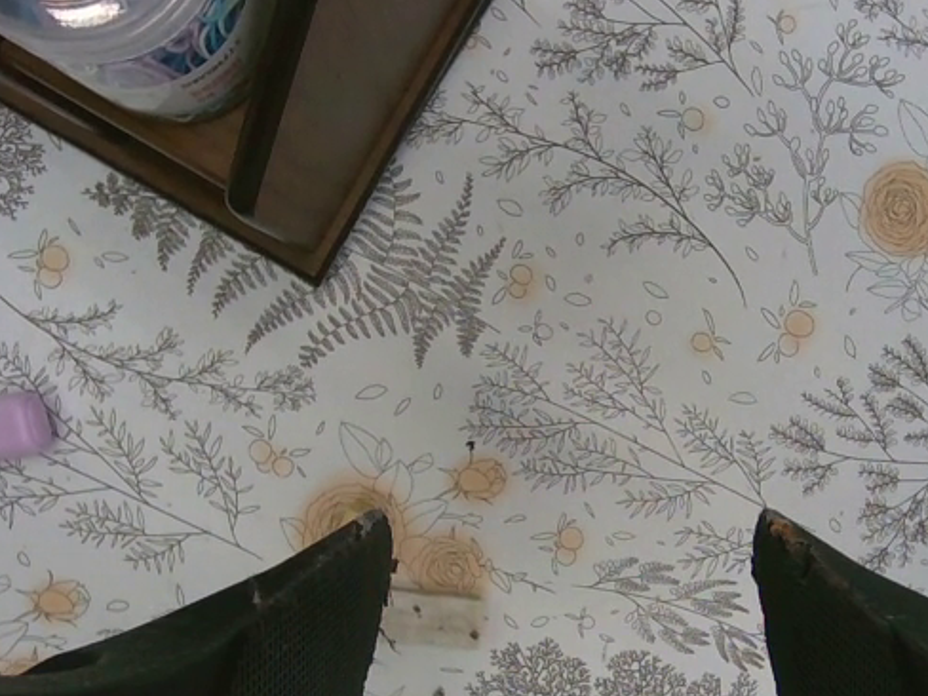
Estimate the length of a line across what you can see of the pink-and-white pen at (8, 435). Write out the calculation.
True size ~ 2.3 cm
Endpoints: (2, 397), (12, 459)
Apparent size = sqrt((12 - 2)**2 + (459 - 397)**2) = 63 px
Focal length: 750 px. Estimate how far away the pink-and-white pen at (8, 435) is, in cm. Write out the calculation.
Distance = focal length * true size / apparent size = 750 * 2.3 / 63 = 27.4 cm
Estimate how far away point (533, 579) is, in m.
0.311
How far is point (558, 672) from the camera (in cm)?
31.6
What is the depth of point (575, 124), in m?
0.296
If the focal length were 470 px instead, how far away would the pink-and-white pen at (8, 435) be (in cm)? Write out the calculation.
Distance = focal length * true size / apparent size = 470 * 2.3 / 63 = 17.2 cm
